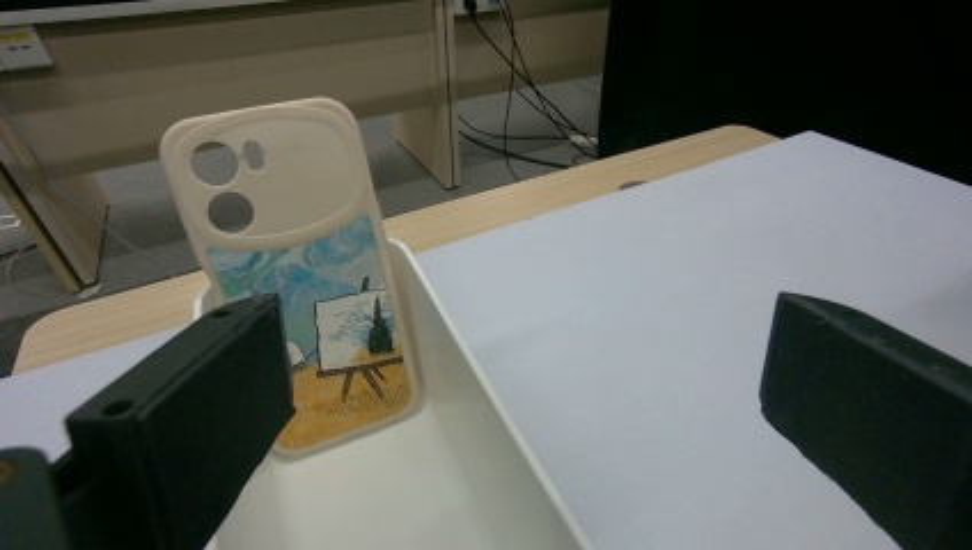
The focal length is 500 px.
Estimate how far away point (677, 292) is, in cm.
36.7
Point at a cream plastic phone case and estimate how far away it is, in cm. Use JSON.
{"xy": [301, 250], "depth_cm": 22.7}
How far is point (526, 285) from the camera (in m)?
0.38
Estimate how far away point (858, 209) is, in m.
0.45
